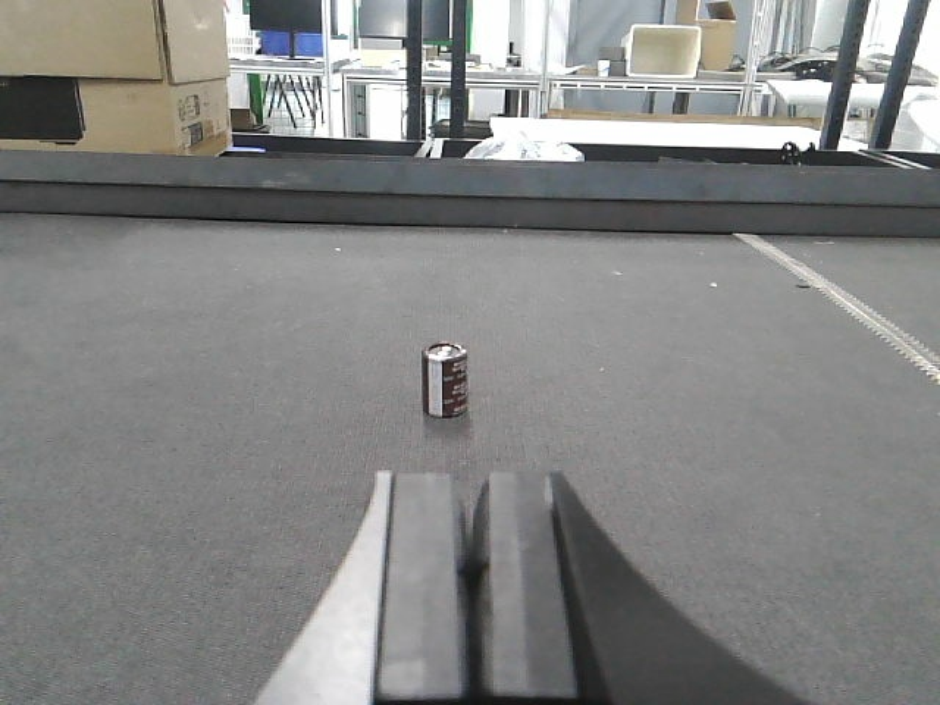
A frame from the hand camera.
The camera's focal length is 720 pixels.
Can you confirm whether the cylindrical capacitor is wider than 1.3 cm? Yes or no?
yes
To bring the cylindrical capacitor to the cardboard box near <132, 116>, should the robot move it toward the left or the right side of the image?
left
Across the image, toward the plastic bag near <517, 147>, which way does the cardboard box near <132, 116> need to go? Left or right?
right
